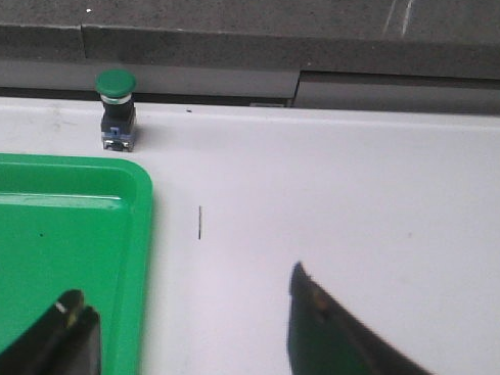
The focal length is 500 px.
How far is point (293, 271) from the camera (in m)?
0.42
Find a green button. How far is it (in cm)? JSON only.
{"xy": [115, 84], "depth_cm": 46.5}
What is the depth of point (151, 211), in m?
0.42
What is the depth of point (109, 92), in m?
0.46
